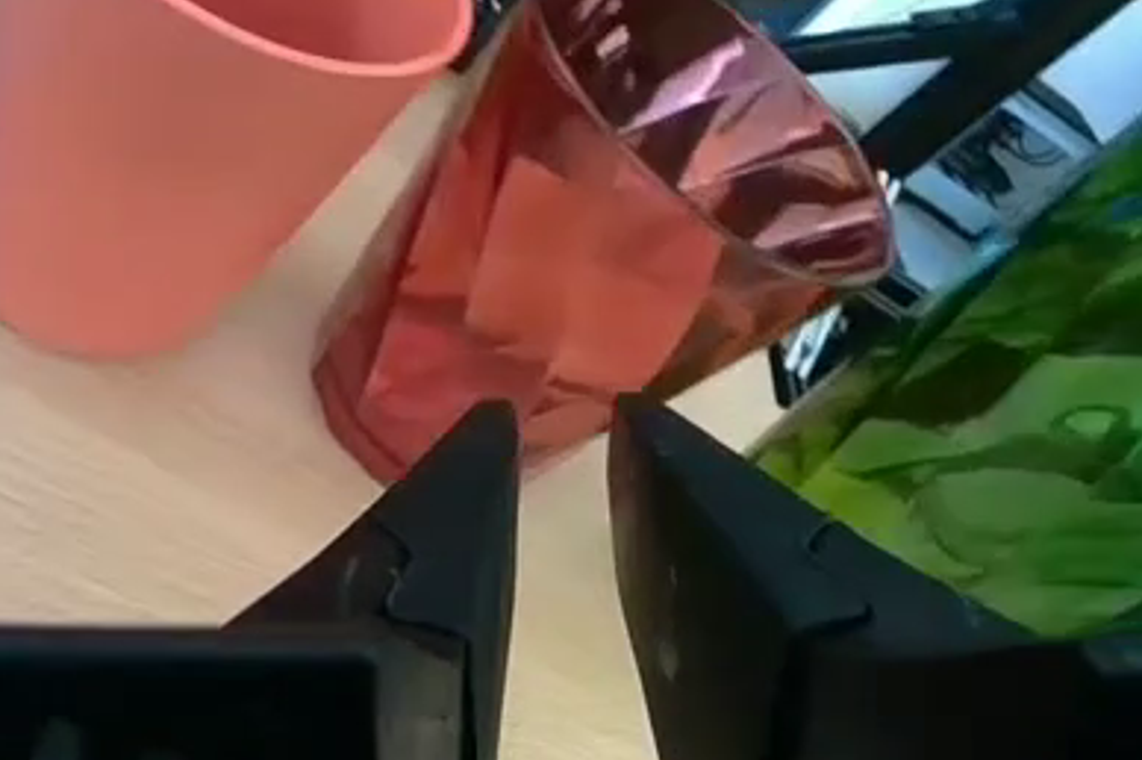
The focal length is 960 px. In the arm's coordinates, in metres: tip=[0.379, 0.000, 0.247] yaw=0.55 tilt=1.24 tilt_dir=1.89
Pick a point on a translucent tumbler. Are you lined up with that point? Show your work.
Translucent tumbler: at (601, 201)
Going straight down, the gripper lands at: (192, 738)
Error right in the picture ≈ 0.018 m
Error up in the picture ≈ 0.057 m
Picture right, in the arm's axes = (cos(yaw), sin(yaw)) = (cos(0.55), sin(0.55)) = (0.853, 0.523)
Picture up, in the arm's axes = (-sin(yaw), cos(yaw)) = (-0.523, 0.853)
Move = error right × picture right + error up × picture up = 0.018 × (0.853, 0.523) + 0.057 × (-0.523, 0.853) = (-0.014, 0.058) m
Target = tip + move = (0.379, 0.000) + (-0.014, 0.058) = (0.365, 0.058) m
Distance to move = √((-0.014)² + 0.058²) = 0.060 m
Lined up (within 0.02 m)? 0.060 ≥ 0.02, so no
